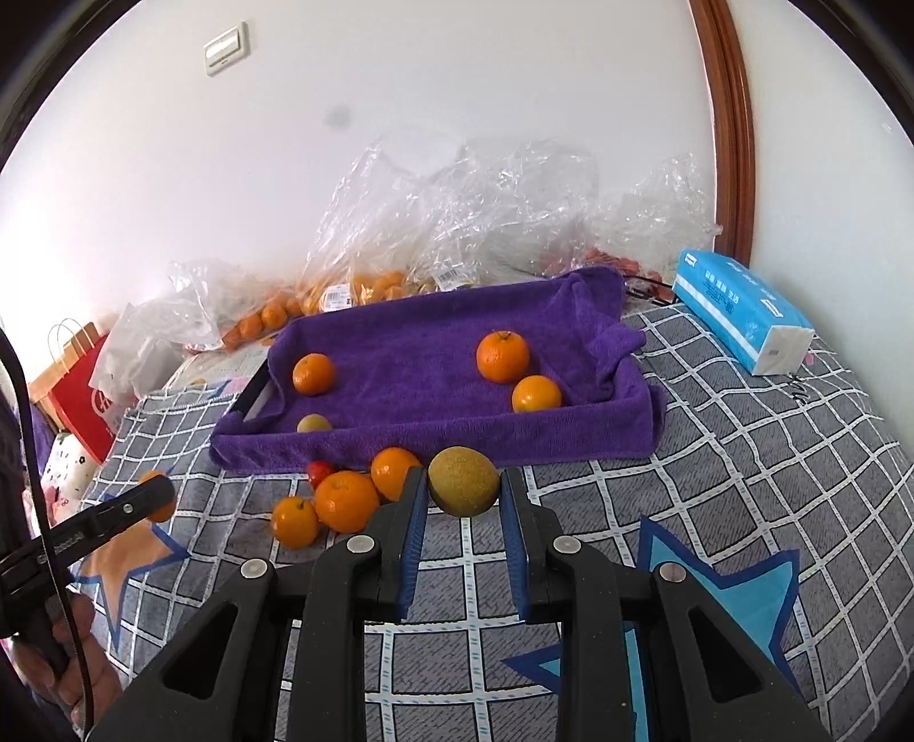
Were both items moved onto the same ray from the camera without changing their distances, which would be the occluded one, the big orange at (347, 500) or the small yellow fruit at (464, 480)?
The big orange
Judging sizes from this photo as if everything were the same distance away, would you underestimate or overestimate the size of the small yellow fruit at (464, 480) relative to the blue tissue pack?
Overestimate
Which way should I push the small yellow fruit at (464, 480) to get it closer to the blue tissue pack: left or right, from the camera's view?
Right
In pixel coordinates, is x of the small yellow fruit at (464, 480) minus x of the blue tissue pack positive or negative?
Negative
